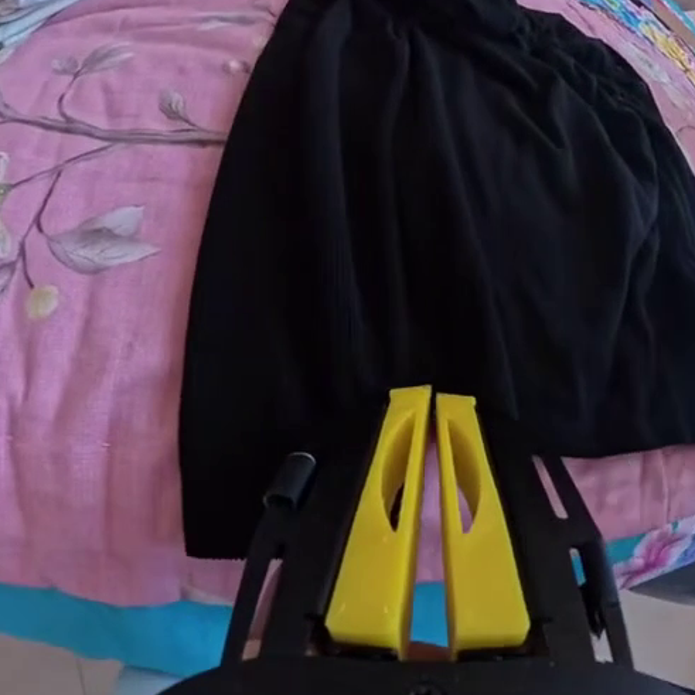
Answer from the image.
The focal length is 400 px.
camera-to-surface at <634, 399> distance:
20.6 centimetres
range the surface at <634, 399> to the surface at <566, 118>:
24.7 centimetres
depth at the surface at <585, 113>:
28.6 centimetres
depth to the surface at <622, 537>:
19.4 centimetres
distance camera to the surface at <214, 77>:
21.4 centimetres
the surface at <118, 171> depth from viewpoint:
18.7 centimetres
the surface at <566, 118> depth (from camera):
28.0 centimetres
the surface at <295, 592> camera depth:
6.4 centimetres
